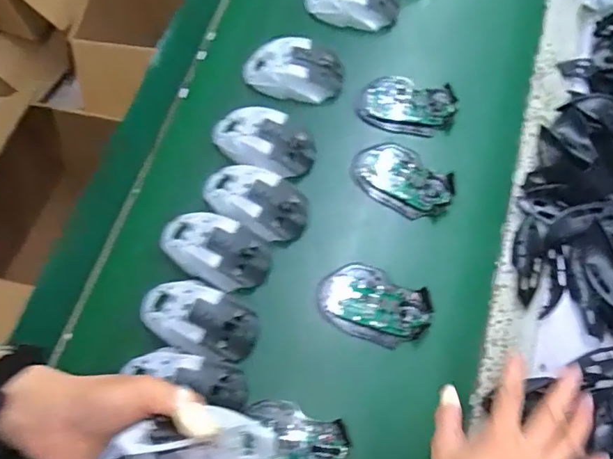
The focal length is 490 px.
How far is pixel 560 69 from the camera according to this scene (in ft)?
2.060

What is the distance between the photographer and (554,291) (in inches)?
19.11

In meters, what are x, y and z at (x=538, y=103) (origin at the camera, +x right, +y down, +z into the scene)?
(0.286, -0.152, 0.598)

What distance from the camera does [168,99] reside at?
64.4cm

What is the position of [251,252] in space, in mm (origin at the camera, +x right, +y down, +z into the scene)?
(-54, 26, 516)

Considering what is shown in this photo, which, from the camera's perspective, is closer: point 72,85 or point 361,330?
point 361,330

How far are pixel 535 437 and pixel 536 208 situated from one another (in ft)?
0.899

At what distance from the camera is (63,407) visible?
31.5cm

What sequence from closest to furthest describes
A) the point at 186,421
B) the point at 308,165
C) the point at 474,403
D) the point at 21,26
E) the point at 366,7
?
the point at 186,421, the point at 474,403, the point at 308,165, the point at 366,7, the point at 21,26

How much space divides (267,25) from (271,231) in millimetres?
315

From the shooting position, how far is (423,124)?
0.596 meters

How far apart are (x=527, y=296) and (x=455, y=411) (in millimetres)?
187

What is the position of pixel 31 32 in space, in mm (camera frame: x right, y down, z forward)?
(-676, -481, 1398)

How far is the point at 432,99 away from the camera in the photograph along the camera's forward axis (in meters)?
0.591

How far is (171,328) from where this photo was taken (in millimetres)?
479

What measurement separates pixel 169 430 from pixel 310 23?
21.10 inches

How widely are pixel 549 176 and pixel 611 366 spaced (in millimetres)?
214

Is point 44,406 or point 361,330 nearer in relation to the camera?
point 44,406

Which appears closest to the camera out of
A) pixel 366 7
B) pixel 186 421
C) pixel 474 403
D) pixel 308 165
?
pixel 186 421

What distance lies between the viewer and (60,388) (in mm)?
321

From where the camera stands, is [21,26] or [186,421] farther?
[21,26]

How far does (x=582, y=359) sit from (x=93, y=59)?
1318 millimetres

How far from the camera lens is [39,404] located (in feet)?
1.034
